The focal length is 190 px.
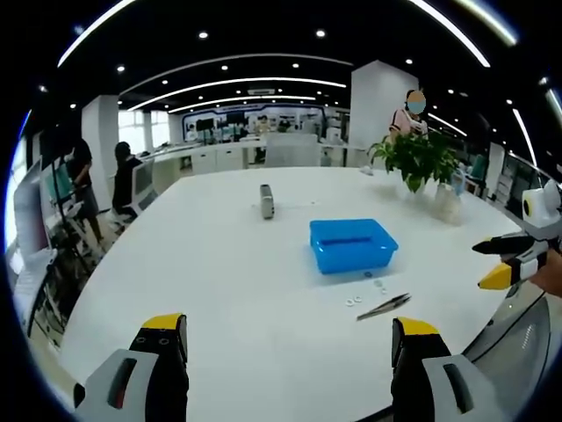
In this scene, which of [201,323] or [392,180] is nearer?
[201,323]

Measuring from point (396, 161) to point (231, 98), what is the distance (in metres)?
5.521

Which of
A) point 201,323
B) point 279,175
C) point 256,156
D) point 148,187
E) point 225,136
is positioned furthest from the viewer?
point 225,136

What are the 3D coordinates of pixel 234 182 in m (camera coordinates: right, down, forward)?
(-0.267, -0.215, 0.837)

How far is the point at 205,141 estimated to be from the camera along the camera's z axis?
14.156ft

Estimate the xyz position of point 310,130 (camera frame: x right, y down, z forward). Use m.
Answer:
(0.357, -1.767, 3.032)

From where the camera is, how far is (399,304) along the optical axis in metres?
0.267

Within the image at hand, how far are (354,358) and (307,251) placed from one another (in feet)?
0.823

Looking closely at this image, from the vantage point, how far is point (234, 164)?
8.032 ft

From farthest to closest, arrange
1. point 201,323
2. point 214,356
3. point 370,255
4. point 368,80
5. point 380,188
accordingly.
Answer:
1. point 368,80
2. point 380,188
3. point 370,255
4. point 201,323
5. point 214,356

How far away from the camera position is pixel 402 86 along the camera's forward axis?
195.1 centimetres

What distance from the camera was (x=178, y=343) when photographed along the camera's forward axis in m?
0.069

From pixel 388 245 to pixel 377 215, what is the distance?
22.7 cm

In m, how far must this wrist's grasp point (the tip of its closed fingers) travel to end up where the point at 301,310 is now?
0.175

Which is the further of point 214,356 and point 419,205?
point 419,205

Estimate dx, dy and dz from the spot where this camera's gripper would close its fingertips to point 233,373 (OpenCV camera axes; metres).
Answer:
(-0.079, 0.132, 0.063)

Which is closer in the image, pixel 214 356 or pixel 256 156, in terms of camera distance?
pixel 214 356

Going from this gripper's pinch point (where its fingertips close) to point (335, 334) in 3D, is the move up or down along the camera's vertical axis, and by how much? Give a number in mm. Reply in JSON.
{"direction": "down", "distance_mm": 98}

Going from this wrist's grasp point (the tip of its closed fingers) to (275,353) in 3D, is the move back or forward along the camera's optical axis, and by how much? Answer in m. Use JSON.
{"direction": "forward", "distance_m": 0.094}

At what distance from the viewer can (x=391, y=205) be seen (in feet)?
2.087

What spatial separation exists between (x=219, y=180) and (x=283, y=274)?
0.718m

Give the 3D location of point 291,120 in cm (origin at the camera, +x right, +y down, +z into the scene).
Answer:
(3.4, -312.0, 472.5)

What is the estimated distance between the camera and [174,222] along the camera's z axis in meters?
0.510

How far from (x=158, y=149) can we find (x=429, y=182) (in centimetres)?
560.3

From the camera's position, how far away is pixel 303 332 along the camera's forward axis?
0.785ft

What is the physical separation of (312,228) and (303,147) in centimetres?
134.2

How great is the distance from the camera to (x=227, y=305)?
278 millimetres
